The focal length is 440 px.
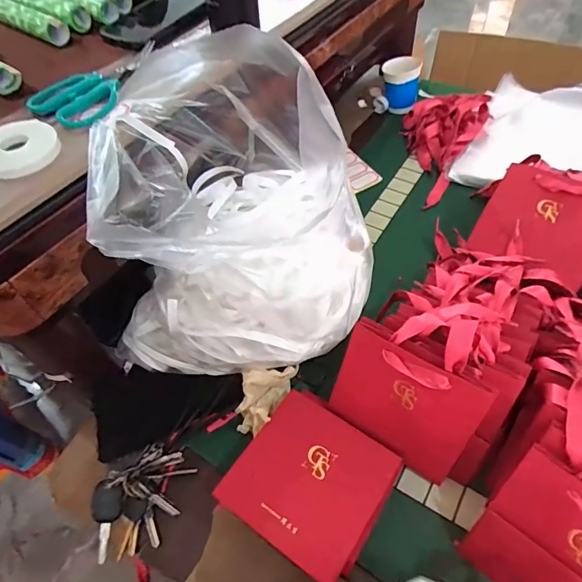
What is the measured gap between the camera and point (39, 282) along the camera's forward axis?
41.7cm

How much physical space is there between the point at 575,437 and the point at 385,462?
6.71 inches

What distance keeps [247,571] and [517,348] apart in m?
0.363

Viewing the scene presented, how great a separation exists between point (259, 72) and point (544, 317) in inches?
16.66

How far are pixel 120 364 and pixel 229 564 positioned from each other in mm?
256

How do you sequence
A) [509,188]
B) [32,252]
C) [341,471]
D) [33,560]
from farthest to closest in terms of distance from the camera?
1. [33,560]
2. [509,188]
3. [341,471]
4. [32,252]

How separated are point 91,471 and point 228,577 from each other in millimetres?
206

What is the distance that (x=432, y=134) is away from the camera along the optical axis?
0.754m

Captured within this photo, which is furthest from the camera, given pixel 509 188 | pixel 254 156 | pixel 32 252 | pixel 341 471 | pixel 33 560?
pixel 33 560

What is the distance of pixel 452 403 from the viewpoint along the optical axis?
1.347 feet

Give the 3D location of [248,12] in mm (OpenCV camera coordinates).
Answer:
(-52, -341, 537)

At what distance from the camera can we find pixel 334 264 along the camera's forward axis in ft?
1.426

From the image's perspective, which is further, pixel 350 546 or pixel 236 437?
pixel 236 437

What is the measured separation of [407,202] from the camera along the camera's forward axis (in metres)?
0.716

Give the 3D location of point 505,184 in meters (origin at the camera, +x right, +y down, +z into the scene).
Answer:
(0.287, -0.143, 0.587)

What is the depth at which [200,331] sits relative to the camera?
1.520 ft

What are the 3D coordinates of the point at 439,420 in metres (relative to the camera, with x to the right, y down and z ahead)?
(0.144, 0.126, 0.427)

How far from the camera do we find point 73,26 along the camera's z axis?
0.551m

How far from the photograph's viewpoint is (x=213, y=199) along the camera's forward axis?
0.457 meters

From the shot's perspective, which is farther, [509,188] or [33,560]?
[33,560]

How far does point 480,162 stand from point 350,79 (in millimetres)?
308

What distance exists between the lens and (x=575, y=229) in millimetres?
552

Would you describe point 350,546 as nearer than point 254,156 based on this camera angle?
Yes
